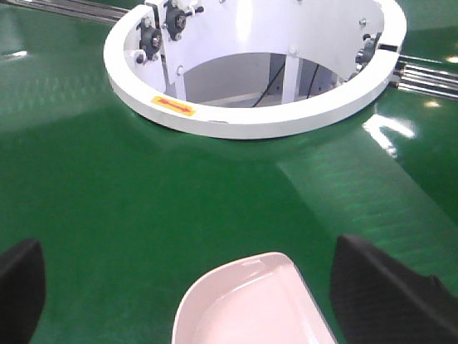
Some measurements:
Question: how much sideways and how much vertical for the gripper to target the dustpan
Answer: Right 6.6 centimeters; down 25.0 centimeters.

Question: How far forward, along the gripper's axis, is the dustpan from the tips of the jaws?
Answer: 24.3 centimeters.

